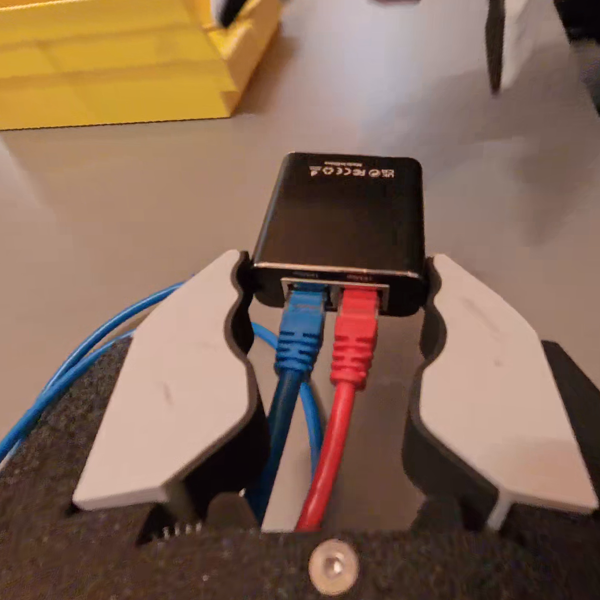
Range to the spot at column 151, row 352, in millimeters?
Somewhere near 89 millimeters.
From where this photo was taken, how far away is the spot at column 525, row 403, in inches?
Close to 2.8 inches.
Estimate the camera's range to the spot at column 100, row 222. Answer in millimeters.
It's 316 millimeters away.
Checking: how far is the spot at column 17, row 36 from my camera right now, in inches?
It's 12.9 inches away.
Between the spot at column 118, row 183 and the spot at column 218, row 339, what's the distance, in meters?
Straight line: 0.297 meters.
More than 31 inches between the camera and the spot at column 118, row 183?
no
